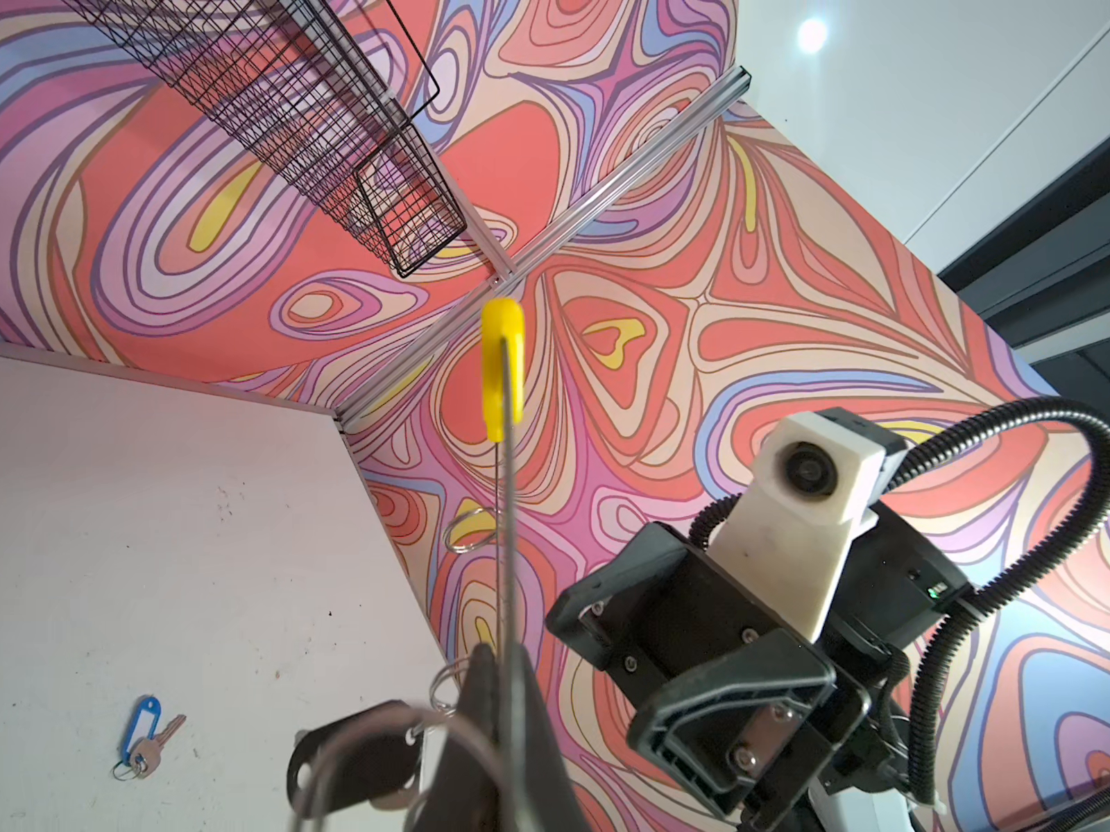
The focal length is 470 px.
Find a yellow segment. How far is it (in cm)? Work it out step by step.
Location: (221, 206)
Edges: (193, 251), (244, 169)
Span in the image = sqrt((244 - 193)**2 + (251 - 169)**2) = 97 px
Physical span ~ 11.3 cm
Depth = focal length * physical span / span in the image = 470 * 11.3 / 97 = 54.8 cm
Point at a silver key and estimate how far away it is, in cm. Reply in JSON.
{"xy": [147, 752], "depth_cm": 39.2}
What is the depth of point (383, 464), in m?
0.974
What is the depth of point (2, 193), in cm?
41.2
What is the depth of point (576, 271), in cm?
87.5
